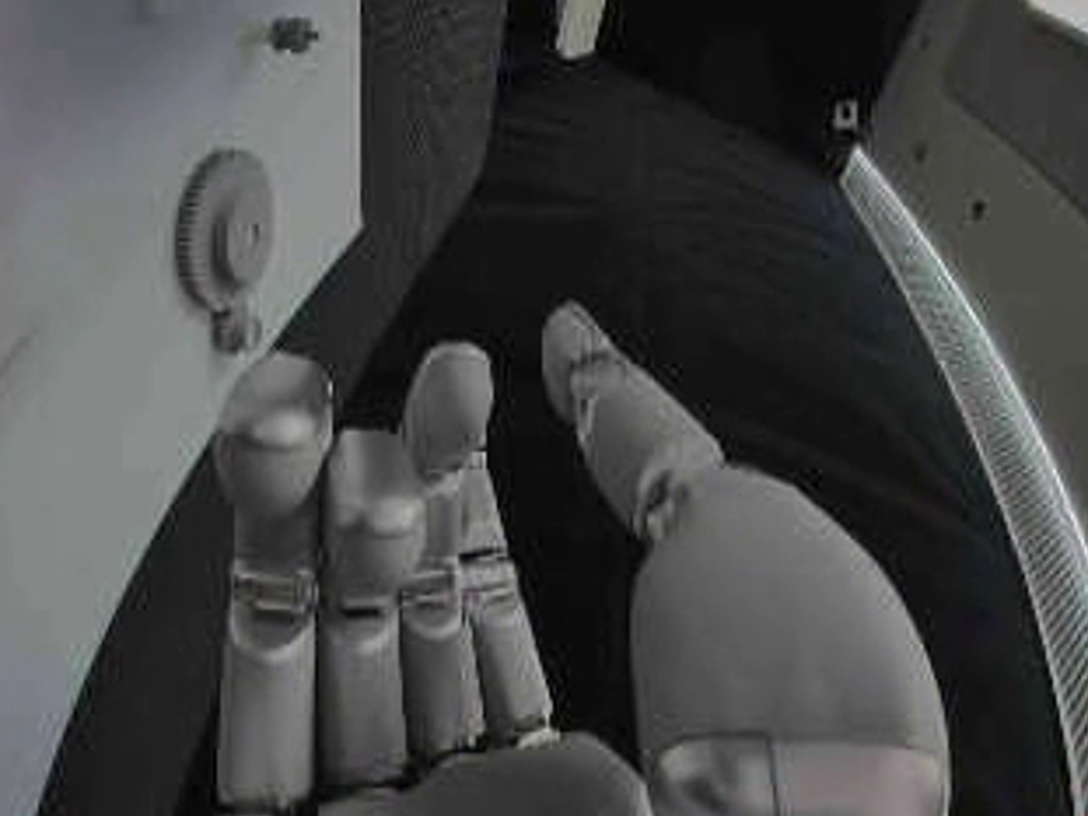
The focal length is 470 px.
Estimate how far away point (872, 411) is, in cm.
120.9
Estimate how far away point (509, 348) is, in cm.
97.5
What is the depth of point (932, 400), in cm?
135.6
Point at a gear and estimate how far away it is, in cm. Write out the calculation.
Location: (218, 225)
Endpoints: (225, 155), (225, 313)
Size in pixels = 313 - 155 = 158 px
Real size ≈ 5.9 cm
Distance = focal length * real size / size in pixels = 470 * 5.9 / 158 = 17.6 cm
